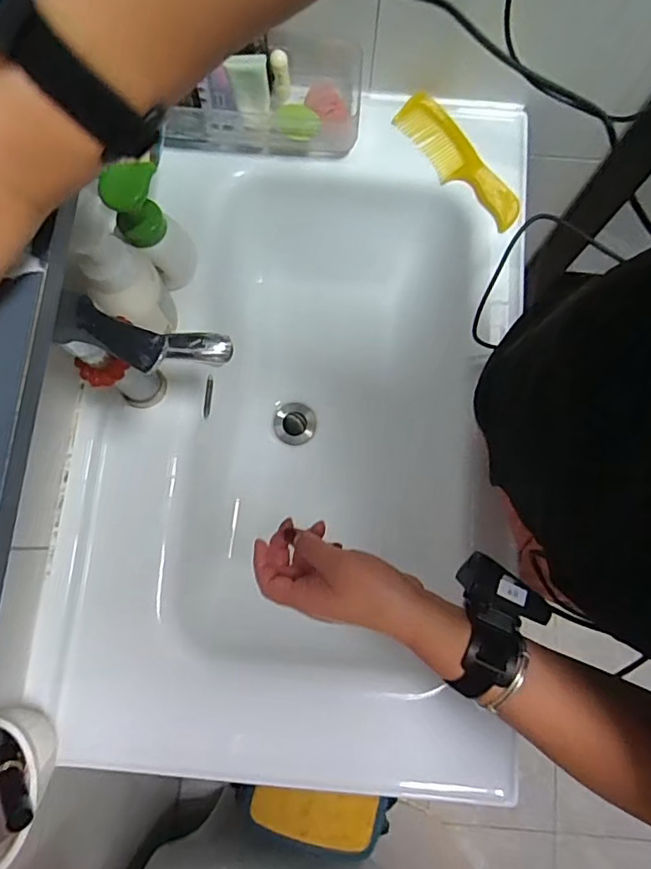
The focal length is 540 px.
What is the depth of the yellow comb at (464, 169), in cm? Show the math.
Opposite edges: (406, 101), (510, 228)
True size ~ 20.5 cm
Size in pixels = sqrt((510 - 406)**2 + (228 - 101)**2) = 164 px
Depth = focal length * true size / size in pixels = 540 * 20.5 / 164 = 67.5 cm
